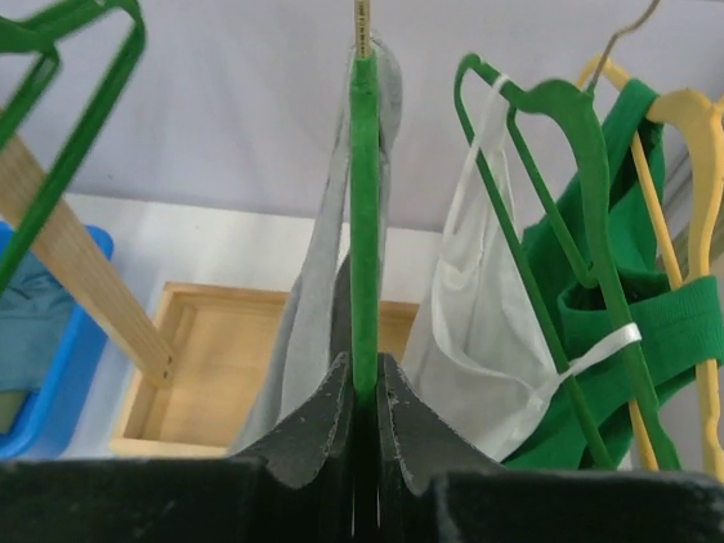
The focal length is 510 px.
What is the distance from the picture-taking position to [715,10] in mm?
520

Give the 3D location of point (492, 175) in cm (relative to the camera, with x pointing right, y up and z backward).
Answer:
(10.7, 7.8, -41.1)

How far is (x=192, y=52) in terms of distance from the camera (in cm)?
64.1

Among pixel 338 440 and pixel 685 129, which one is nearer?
pixel 338 440

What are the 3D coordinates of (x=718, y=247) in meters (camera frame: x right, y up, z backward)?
(0.234, 0.016, -0.321)

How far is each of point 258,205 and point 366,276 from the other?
775 mm

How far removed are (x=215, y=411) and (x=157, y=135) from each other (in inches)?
16.21

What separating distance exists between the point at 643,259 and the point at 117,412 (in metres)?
0.64

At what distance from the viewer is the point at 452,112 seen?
0.66 meters

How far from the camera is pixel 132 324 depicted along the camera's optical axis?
1.849 ft

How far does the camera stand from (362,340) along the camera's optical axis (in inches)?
4.62

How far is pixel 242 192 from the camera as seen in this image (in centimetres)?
83.9

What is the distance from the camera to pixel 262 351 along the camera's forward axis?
0.71 m

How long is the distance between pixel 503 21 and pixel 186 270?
1.843 ft

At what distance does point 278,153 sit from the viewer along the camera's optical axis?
2.498ft

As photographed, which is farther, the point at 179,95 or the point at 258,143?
the point at 258,143

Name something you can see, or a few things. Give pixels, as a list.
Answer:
- hanger (365, 209)

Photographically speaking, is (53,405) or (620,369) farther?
(53,405)
